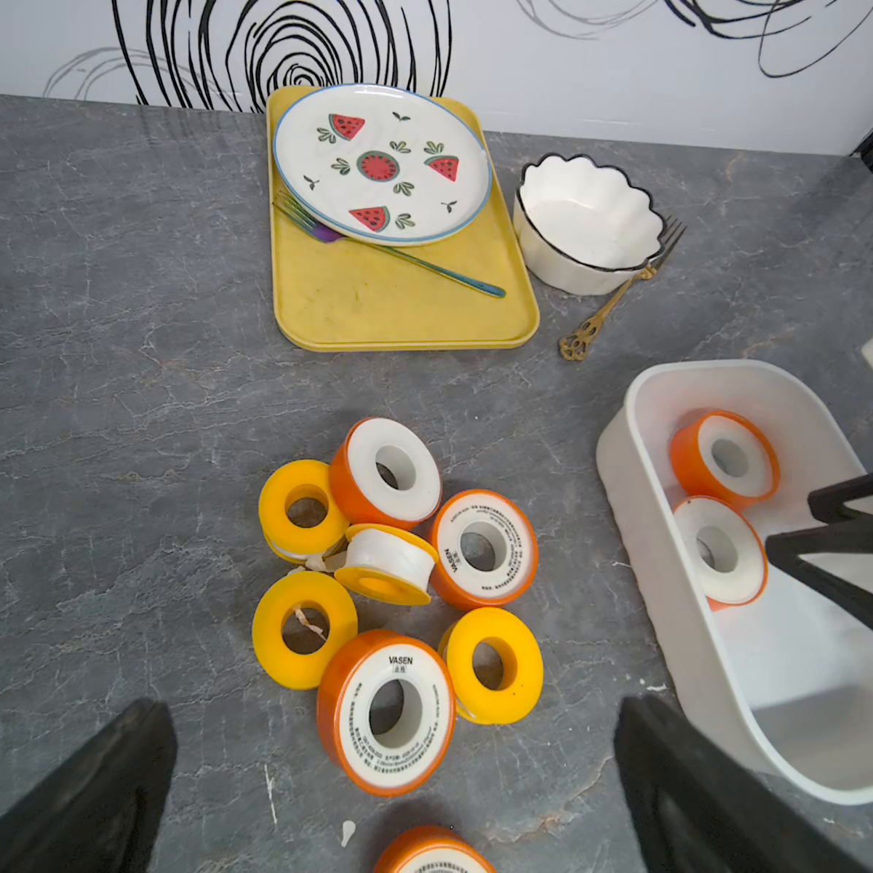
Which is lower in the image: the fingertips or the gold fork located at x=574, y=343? The fingertips.
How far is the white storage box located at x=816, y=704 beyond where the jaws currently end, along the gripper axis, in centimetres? 14.9 centimetres.
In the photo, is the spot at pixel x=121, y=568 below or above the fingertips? Above.
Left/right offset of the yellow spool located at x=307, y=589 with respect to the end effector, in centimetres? Left 4.9 centimetres.
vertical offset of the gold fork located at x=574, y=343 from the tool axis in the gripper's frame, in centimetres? Down 3.2 centimetres.
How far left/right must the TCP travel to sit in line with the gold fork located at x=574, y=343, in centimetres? Right 15.8 centimetres.
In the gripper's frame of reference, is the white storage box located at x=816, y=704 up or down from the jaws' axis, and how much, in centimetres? Down 20.0 centimetres.
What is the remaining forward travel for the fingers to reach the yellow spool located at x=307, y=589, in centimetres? 15.3 centimetres.
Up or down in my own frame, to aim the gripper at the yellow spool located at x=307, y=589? Down.
